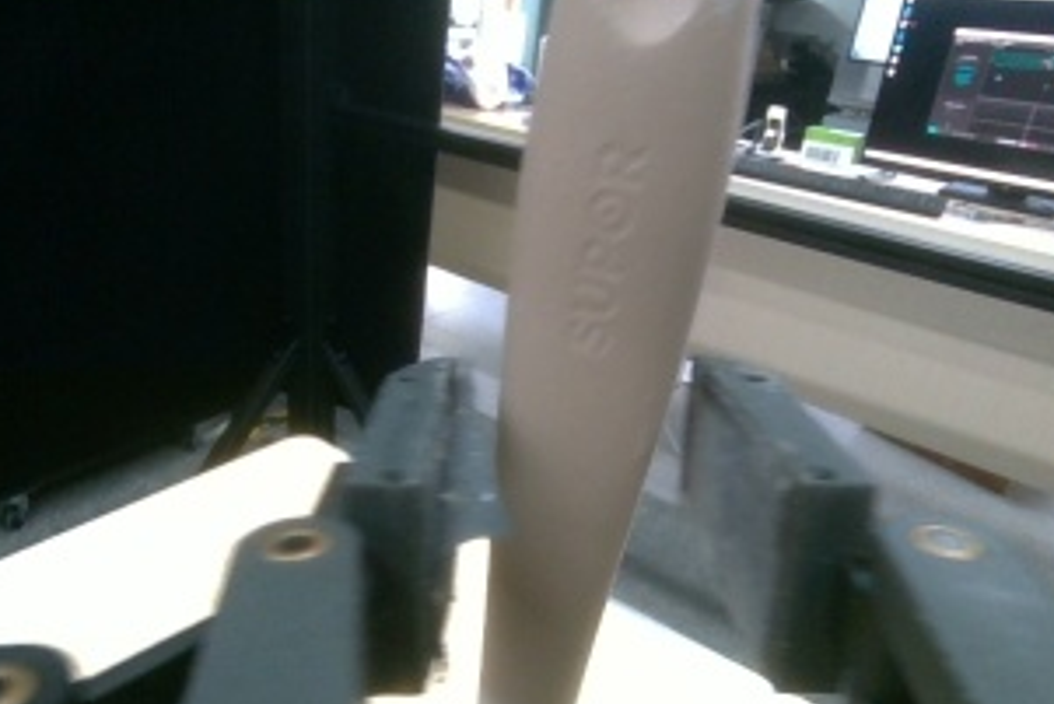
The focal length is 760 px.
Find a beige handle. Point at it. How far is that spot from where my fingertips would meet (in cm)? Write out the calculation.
Where the fingertips would meet: at (562, 426), depth ≈ 11.2 cm
Beige handle: at (642, 106), depth ≈ 7.9 cm
Forward = object depth − fingertip depth = 7.9 − 11.2 = -3.3 cm
Right of the fingertips ≈ 0.6 cm
Down from the fingertips ≈ -3.6 cm
Total distance = √(forward² + right² + down²) = √((-3.3)² + 0.6² + (-3.6)²) = 4.9 cm
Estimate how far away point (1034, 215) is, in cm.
144.6
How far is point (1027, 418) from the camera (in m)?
1.290
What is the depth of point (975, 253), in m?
0.950
